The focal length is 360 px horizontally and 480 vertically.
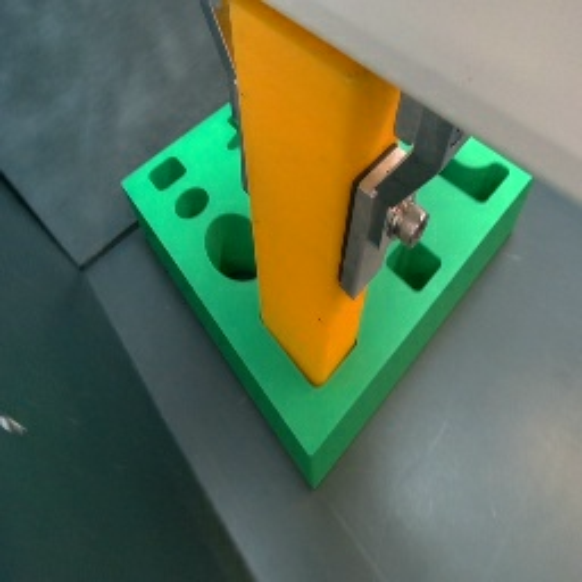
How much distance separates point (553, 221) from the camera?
290 mm

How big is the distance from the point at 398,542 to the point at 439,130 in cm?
17.4

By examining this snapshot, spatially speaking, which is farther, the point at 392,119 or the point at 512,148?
the point at 392,119

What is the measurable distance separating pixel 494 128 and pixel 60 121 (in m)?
0.35

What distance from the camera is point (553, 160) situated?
2.31 inches

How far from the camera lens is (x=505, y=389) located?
0.23 meters

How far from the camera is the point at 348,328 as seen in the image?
0.599 feet

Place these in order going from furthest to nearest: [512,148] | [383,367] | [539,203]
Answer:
[539,203]
[383,367]
[512,148]

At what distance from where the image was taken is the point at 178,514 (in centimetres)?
18.2

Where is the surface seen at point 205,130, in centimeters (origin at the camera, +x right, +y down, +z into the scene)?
(-6.9, -10.7, 31.1)

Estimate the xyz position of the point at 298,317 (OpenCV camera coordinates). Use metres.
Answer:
(0.007, 0.009, 0.174)

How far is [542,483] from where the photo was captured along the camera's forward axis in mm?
203

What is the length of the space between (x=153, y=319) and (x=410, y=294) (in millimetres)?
196

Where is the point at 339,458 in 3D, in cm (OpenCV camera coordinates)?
(3.5, 7.7, 22.2)

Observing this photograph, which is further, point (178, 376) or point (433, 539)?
point (178, 376)

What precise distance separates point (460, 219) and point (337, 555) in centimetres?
17.5

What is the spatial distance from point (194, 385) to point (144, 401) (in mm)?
34

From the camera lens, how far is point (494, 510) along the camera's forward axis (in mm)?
199

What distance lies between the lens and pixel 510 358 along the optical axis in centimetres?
24.0

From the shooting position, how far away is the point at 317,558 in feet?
0.65

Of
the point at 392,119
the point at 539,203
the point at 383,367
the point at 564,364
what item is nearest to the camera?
the point at 392,119

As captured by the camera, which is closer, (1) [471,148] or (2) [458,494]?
(2) [458,494]

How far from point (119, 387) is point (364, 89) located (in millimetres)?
200
